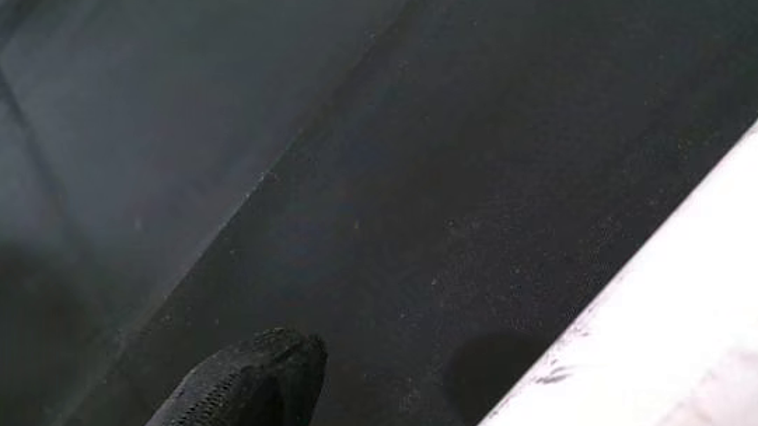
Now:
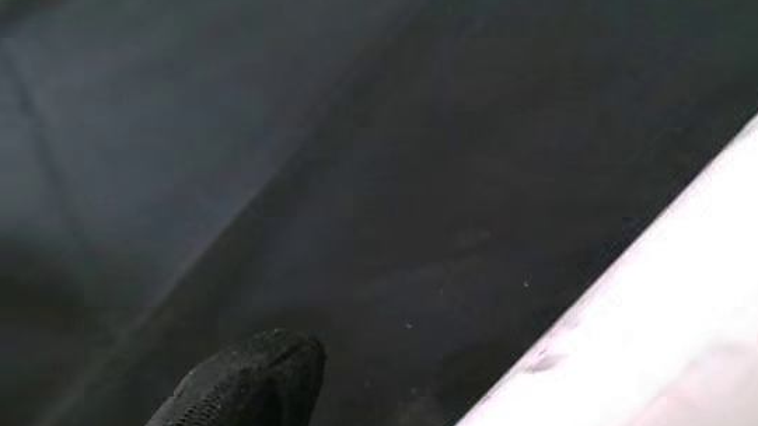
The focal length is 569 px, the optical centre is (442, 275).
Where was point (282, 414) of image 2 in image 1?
on the gripper
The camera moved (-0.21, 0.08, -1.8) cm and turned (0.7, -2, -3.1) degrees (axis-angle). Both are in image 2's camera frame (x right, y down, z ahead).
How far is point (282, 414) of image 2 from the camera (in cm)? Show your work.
Match in image 1: it moves with the camera, so can't triangulate
Depth ≈ 8.1 cm
